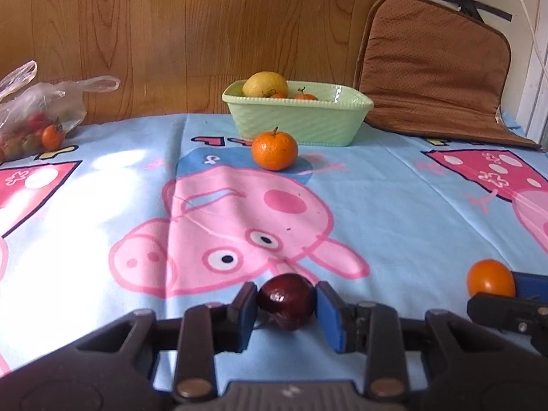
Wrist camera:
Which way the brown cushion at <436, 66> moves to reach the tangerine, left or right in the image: left.
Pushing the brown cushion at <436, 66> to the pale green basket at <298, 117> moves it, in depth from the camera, closer
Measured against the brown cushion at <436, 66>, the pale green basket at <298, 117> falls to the left in the image.
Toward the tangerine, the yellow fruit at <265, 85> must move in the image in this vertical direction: down.
